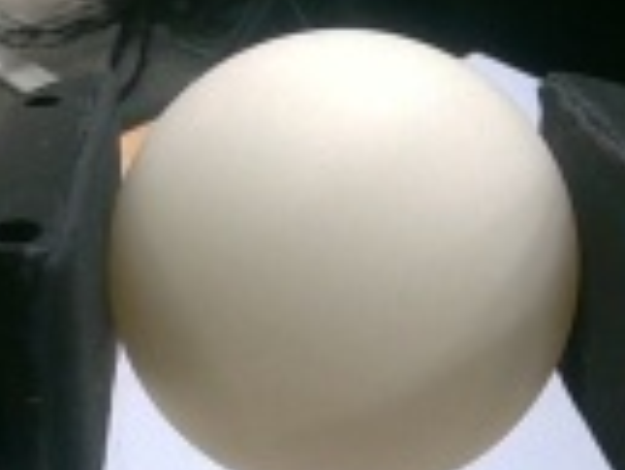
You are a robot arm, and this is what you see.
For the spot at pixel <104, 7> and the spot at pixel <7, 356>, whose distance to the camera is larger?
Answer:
spot at pixel <104, 7>
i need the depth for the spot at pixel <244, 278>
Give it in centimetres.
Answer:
9.0
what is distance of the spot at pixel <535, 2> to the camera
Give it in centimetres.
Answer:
153.4
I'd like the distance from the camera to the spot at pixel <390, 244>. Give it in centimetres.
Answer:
8.9
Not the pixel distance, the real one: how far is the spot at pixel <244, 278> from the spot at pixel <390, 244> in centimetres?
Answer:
1.3
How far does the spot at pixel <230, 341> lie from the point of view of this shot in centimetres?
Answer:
9.1
